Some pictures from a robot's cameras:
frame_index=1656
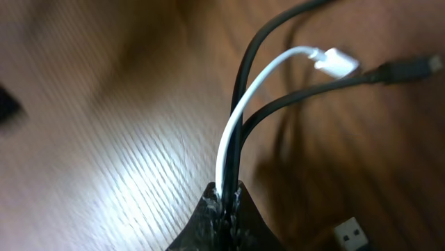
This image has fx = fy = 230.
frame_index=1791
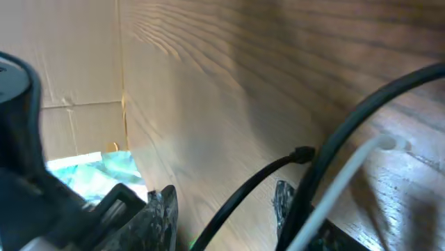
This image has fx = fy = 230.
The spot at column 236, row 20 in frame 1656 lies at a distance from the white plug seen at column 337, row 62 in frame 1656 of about 0.062 m.
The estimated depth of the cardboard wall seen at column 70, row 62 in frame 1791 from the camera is 0.735 m.
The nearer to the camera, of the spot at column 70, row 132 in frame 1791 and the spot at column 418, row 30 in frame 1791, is the spot at column 418, row 30 in frame 1791.
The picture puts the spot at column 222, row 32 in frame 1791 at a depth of 0.250 m.
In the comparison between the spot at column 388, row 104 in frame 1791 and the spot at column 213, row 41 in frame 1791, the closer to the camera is the spot at column 388, row 104 in frame 1791.
